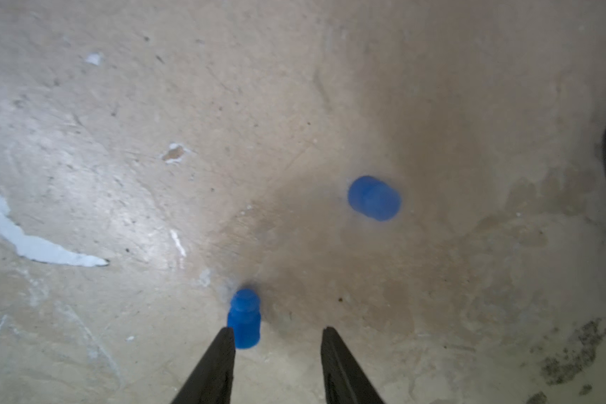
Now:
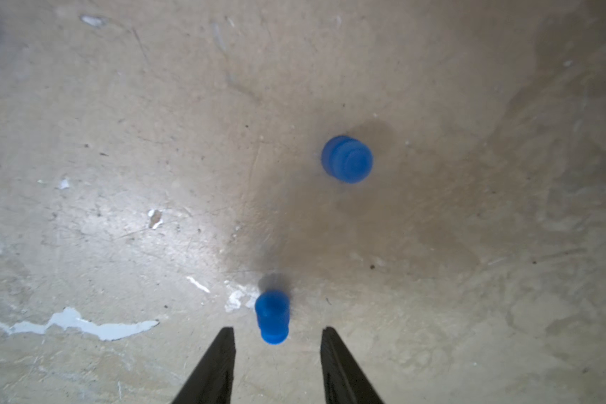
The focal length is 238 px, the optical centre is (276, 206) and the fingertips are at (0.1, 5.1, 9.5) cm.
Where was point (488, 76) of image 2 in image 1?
[478, 195]
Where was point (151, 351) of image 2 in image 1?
[77, 293]
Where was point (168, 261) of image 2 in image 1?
[161, 204]
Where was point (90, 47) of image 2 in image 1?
out of view
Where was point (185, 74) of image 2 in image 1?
[284, 45]
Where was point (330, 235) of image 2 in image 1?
[323, 256]
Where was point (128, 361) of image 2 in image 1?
[38, 293]
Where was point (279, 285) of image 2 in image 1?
[257, 280]
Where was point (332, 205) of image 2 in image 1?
[337, 230]
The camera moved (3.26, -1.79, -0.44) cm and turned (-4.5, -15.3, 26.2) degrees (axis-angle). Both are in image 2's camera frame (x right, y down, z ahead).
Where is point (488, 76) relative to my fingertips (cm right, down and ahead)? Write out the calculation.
In image 1: (478, 195)
Lens distortion: small
Corrected for the turn = (478, 195) rotated by (4.5, 15.3, -26.2) degrees = (585, 31)
Parallax in x = 585 − 488 = 97 px
Pixels from centre = 585 − 276 = 309 px
Depth = (focal length × move right − pixels from centre × move ahead) / parallax = (238 × 3.26 − 309 × (-0.44)) / 97 = (775.88 − (-135.96)) / 97 = 911.84 / 97 = 9.4 cm
Right of the camera ≈ 8.4 cm
Down from the camera ≈ -4.8 cm
From the fingertips = (right, down, depth) − fingertips = (8.4, -4.8, 9.4) − (0.1, 5.1, 9.5) = (8.3, -9.9, -0.1) cm
Is that point where the fingertips would close? no
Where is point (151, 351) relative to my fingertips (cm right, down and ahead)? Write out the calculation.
In image 1: (77, 293)
Lens distortion: small
Corrected for the turn = (77, 293) rotated by (4.5, 15.3, -26.2) degrees = (212, 315)
Parallax in x = 212 − 151 = 61 px
Pixels from centre = 212 − 276 = -64 px
Depth = (focal length × move right − pixels from centre × move ahead) / parallax = (238 × 3.26 − (-64) × (-0.44)) / 61 = (775.88 − 28.16) / 61 = 747.72 / 61 = 12.3 cm
Right of the camera ≈ -6.5 cm
Down from the camera ≈ 7.0 cm
From the fingertips = (right, down, depth) − fingertips = (-6.5, 7.0, 12.3) − (0.1, 5.1, 9.5) = (-6.6, 1.9, 2.8) cm
Is that point where the fingertips would close? no
